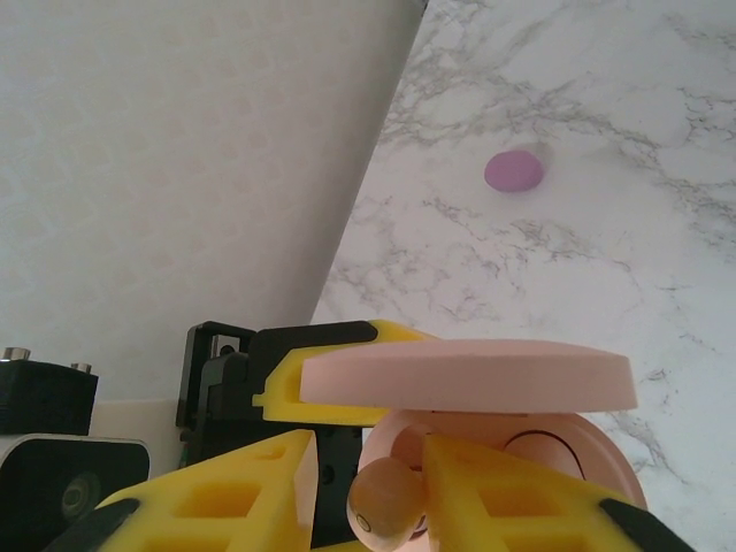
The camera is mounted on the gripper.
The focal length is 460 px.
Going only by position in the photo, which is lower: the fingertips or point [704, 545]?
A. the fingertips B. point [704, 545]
B
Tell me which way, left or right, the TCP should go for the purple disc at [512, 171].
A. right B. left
A
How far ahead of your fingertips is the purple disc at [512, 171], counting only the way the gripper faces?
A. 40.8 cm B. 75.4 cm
A
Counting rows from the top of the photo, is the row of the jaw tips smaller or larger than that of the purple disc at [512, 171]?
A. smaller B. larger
B
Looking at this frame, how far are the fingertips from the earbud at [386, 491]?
0.8 cm.
